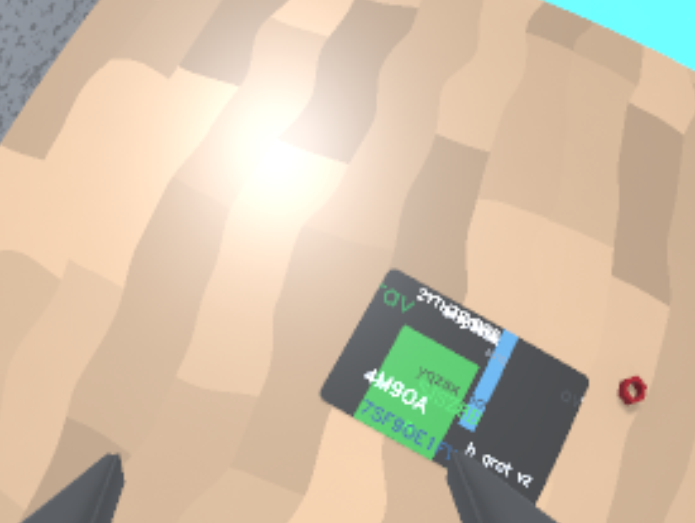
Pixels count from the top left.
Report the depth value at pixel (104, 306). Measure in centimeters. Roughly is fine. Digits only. 21
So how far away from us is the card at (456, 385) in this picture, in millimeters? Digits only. 209
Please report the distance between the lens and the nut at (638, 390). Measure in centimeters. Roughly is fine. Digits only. 21
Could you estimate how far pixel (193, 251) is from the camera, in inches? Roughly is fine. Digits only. 9
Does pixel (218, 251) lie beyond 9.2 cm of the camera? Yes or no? yes
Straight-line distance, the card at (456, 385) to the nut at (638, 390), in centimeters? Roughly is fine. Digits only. 7
